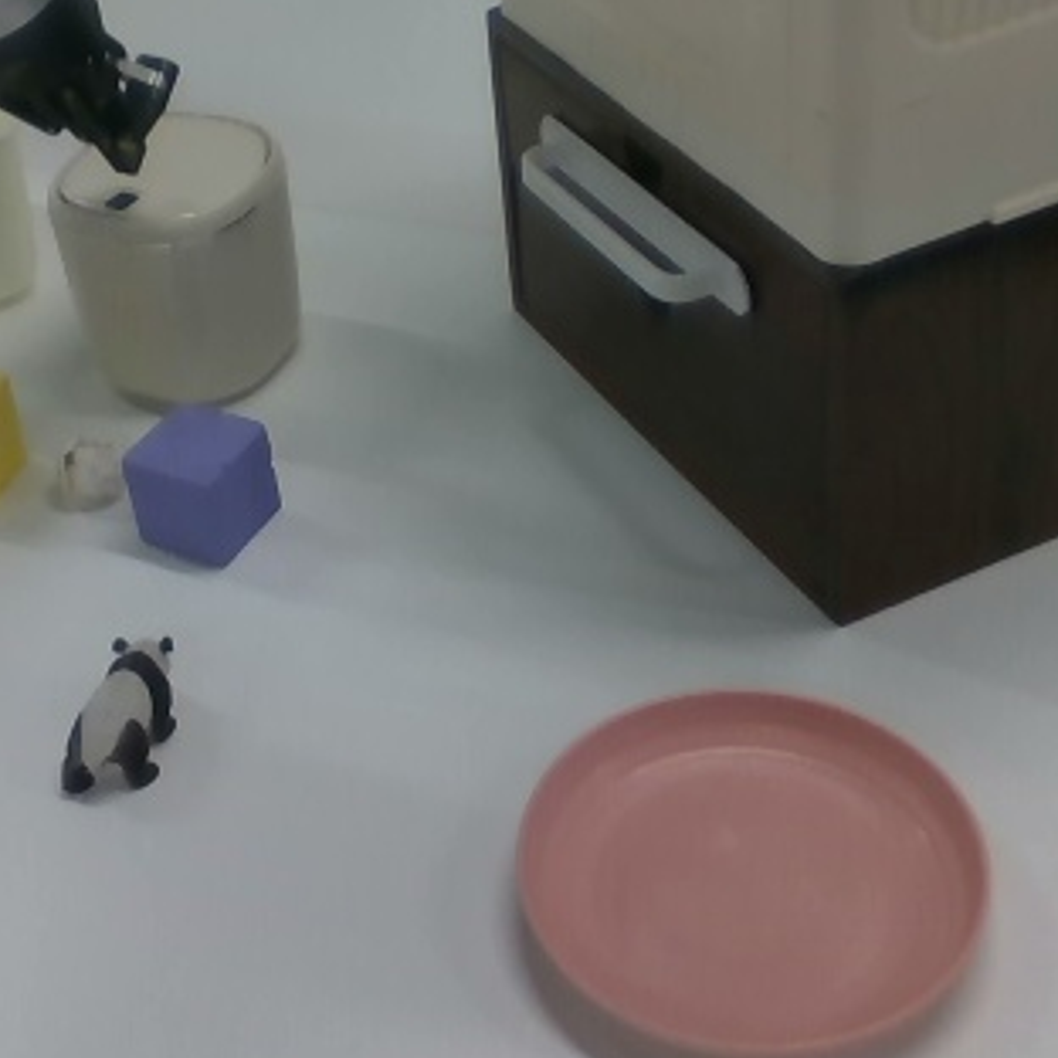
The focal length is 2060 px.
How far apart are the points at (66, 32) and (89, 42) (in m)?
0.021
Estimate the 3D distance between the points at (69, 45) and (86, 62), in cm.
2.6
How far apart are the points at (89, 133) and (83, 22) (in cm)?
10.7
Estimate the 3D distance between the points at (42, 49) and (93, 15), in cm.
3.9
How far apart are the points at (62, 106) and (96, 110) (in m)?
0.022
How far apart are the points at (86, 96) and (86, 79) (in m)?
0.014
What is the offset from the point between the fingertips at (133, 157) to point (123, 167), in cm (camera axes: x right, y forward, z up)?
-0.5, -1.2, -0.7
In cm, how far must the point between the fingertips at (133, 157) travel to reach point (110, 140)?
4.5
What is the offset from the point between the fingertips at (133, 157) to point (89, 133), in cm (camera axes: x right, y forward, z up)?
-2.1, -4.2, 1.0
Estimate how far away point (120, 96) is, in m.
1.138
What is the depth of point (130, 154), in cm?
116.9
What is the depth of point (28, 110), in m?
1.143
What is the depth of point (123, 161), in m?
1.169
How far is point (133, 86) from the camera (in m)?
1.095
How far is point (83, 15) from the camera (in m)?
1.051
